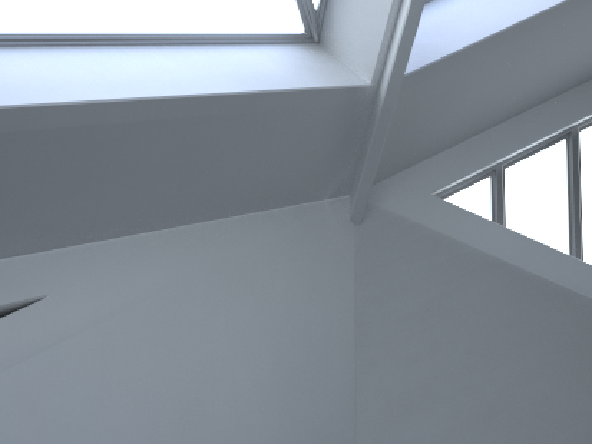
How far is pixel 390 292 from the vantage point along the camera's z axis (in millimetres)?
18514

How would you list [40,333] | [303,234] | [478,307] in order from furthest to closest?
1. [478,307]
2. [303,234]
3. [40,333]

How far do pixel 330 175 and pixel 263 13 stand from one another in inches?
106

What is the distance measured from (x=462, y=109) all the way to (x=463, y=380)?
12.9ft

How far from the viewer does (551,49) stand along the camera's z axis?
61.6 ft

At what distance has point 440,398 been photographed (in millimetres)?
18310

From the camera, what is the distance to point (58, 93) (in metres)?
12.6

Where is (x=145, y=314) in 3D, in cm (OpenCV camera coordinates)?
(-174, 107, 1464)

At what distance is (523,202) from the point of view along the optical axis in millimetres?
19963

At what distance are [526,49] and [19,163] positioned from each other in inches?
340

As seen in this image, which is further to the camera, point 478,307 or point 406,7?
point 478,307

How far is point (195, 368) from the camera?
15241 millimetres

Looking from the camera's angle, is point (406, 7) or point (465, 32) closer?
point (406, 7)

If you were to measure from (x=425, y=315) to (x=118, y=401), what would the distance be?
5963 mm

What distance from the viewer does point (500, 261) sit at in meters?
19.0

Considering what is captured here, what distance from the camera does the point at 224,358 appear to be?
15.7 m

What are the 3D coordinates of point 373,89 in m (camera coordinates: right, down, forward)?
(1.03, -1.74, 17.08)

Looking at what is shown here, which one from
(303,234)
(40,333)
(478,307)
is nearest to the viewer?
(40,333)

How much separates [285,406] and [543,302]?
15.3 ft

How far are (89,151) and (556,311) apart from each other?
28.2 ft

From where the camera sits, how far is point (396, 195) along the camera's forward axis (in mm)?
18876

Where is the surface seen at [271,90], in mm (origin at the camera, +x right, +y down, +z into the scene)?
(-286, -1535, 15217)
